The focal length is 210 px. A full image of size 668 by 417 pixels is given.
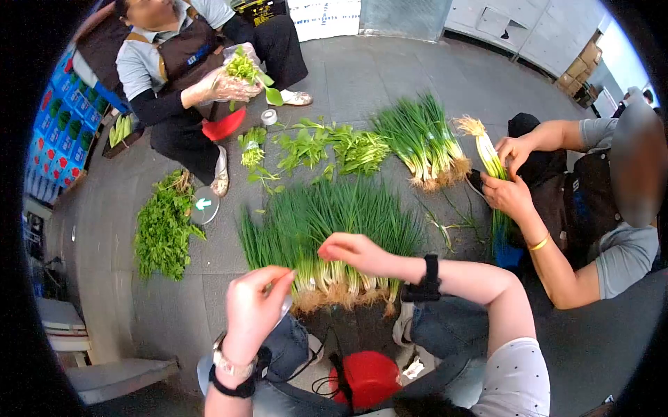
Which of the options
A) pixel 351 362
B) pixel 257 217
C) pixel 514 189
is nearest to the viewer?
pixel 514 189

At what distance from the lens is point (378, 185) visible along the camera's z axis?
81.2 cm

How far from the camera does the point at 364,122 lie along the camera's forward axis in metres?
0.909

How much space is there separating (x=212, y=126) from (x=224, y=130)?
0.208 ft

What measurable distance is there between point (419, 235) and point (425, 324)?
0.361m

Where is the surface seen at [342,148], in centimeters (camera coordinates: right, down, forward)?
(-3.0, -25.4, 80.5)

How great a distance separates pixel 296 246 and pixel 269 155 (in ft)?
1.445

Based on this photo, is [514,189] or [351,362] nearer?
[514,189]

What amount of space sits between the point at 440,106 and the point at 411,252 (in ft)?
2.451

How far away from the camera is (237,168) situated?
837 millimetres

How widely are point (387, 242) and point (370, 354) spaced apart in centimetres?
40.0

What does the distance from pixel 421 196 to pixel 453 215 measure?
0.163 meters

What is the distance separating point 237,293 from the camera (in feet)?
0.635

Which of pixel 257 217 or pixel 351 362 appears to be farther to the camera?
pixel 257 217

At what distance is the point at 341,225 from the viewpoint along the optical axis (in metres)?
0.663

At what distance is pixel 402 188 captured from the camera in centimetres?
82.4

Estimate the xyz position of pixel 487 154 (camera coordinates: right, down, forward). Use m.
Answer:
(0.286, -0.122, 0.366)

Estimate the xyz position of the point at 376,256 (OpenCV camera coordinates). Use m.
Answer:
(0.041, 0.066, 0.320)

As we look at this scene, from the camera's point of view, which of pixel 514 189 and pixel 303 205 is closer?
pixel 514 189

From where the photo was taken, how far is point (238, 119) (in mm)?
905

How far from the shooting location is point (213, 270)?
28.52 inches

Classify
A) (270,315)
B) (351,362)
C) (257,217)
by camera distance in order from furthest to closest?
(257,217), (351,362), (270,315)

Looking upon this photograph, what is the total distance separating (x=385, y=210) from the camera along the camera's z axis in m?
0.779
